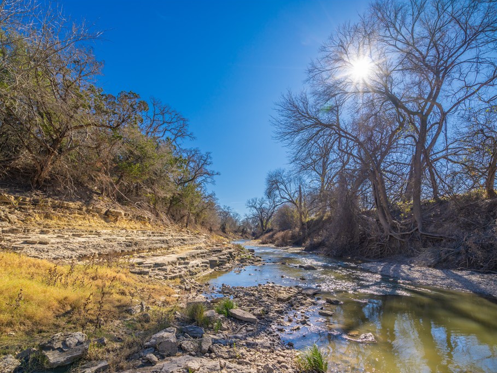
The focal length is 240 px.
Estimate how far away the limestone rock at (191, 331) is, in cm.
392.0
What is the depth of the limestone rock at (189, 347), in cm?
339.8
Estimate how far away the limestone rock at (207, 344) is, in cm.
352.9
